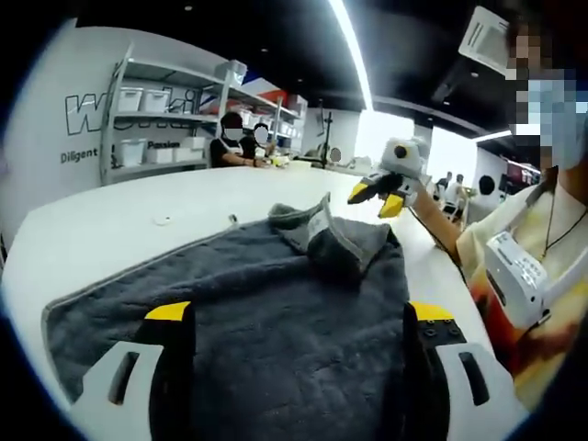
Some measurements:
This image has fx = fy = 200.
am i right that the spot at pixel (153, 139) is further from camera than the spot at pixel (295, 140)
Reply YES or NO.
Answer:
NO
Determine the distance from the spot at pixel (327, 299) to the spot at pixel (262, 114). Give it in feet.
Answer:
14.9 feet
Depth of the spot at pixel (262, 114) from the viewer in feet?
Answer:
12.8 feet
Which has the larger distance to the camera, the spot at pixel (251, 260) or the spot at pixel (327, 299)?
Answer:
The spot at pixel (251, 260)
